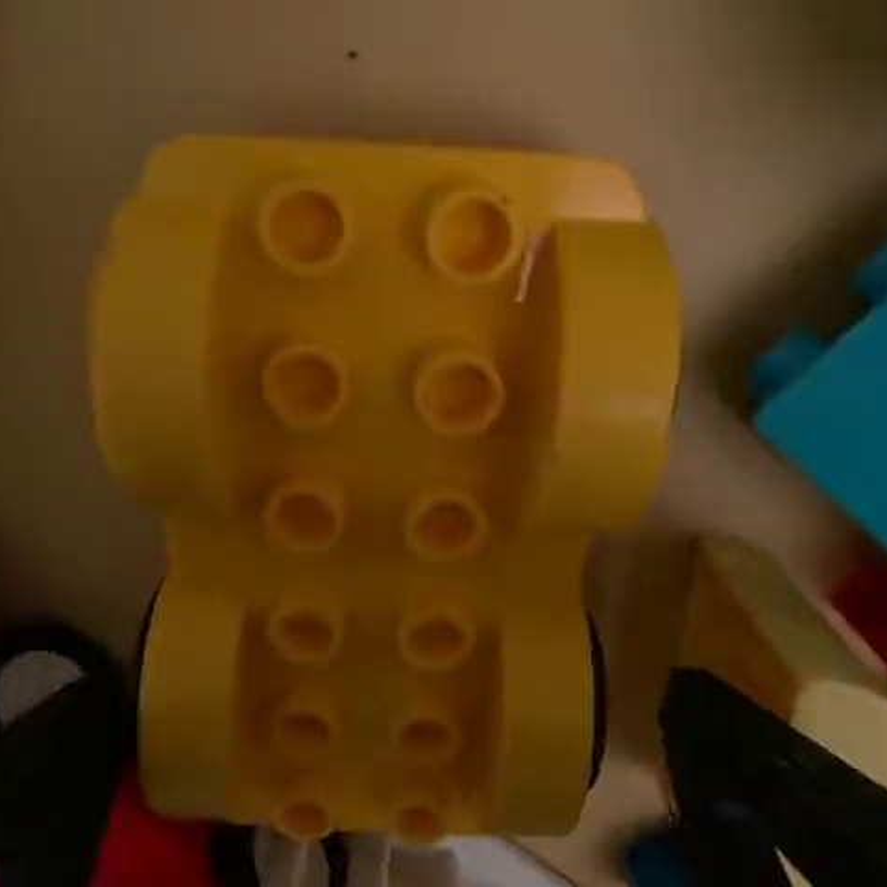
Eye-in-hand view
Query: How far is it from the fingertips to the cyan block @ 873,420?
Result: 68 mm
